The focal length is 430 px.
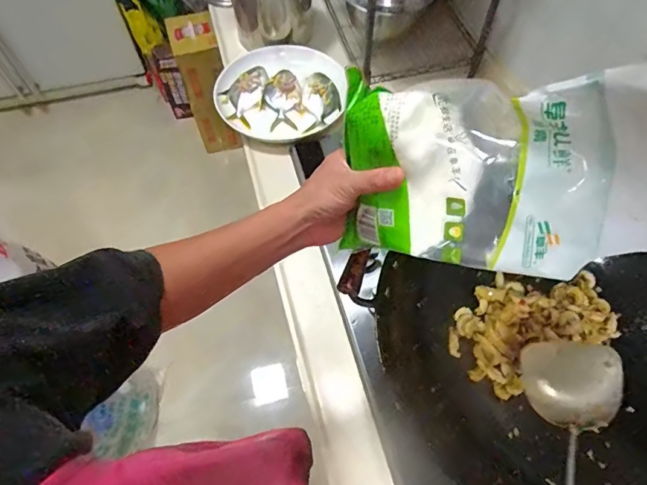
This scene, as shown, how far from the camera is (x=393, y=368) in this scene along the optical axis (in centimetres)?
66.1

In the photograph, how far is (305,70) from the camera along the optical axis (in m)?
1.038

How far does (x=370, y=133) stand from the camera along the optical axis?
406mm

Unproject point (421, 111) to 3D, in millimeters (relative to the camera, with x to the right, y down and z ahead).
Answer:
(86, -115, 378)

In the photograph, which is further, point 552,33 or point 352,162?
point 552,33

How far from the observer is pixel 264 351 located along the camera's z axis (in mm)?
1533

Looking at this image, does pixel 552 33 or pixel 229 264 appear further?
pixel 552 33

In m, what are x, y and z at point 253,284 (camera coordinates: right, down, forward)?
(-0.235, 0.141, 1.455)

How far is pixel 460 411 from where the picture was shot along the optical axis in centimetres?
61.2

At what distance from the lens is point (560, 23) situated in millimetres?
856

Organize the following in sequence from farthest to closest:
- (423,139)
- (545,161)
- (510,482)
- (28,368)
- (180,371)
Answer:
1. (180,371)
2. (28,368)
3. (510,482)
4. (423,139)
5. (545,161)

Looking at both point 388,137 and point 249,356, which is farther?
point 249,356

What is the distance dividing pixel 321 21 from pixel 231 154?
0.971 metres

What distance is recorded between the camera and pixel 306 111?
3.129 ft

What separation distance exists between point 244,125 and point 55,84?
163.5cm

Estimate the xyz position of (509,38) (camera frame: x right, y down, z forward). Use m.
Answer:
(0.391, -0.428, 0.906)

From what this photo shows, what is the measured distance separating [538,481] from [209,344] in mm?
1157

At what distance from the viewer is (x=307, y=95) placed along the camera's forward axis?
956 mm

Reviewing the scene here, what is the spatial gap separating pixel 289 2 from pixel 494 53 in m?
0.460

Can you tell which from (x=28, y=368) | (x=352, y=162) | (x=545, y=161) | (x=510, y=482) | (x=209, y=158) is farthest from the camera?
(x=209, y=158)

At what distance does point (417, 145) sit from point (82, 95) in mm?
2269

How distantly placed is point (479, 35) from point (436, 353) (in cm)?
68.5

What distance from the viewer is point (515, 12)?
2.862ft
